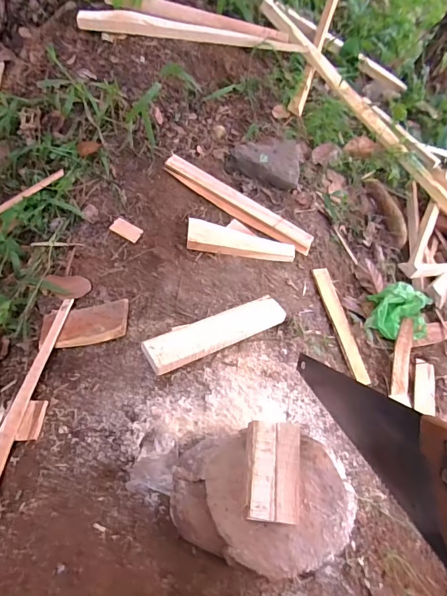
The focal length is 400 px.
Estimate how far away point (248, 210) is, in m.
0.955
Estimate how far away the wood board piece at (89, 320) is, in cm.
81.6
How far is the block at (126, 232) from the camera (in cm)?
92.7
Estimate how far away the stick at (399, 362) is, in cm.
98.6
